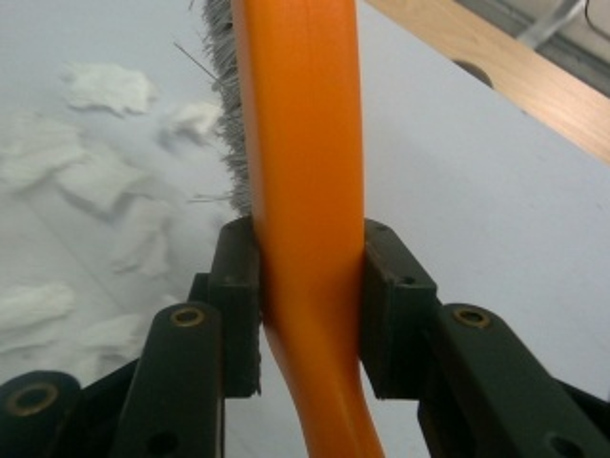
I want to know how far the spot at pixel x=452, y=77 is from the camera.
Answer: 32.1 centimeters
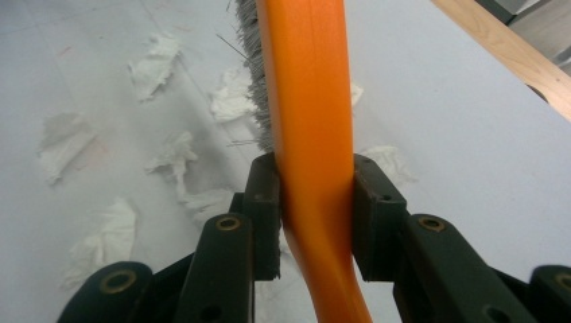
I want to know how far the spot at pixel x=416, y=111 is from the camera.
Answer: 26.9 centimeters
